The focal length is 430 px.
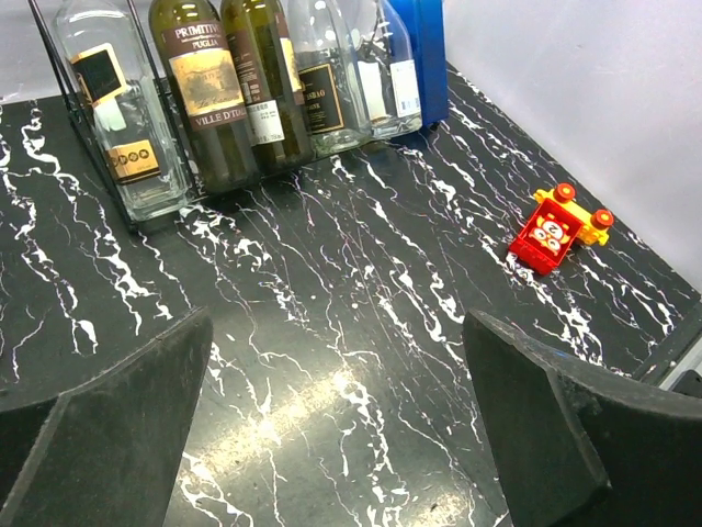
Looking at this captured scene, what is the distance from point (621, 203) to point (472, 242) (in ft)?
1.043

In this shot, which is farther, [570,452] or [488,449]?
[488,449]

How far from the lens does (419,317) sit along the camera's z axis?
0.509 metres

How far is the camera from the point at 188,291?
0.457m

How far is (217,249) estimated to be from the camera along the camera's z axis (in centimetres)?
49.3

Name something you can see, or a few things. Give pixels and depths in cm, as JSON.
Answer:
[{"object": "small red toy", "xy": [554, 230], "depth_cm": 61.1}]

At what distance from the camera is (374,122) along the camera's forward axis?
60.3 cm

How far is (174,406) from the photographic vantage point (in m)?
0.110

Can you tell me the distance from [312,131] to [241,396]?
1.132 feet

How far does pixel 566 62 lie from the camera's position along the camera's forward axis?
711 mm

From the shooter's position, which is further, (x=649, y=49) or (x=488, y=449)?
(x=649, y=49)

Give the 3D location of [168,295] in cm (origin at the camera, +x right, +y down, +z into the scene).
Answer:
(-18.3, 3.0, 44.8)

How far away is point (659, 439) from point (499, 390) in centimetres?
5.6

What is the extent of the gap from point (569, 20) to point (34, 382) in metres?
0.869

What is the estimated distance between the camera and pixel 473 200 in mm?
647

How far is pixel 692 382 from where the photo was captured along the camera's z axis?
54.8 cm

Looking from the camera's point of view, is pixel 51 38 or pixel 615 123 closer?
pixel 51 38

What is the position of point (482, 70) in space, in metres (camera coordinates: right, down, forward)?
(0.275, -0.387, 0.841)
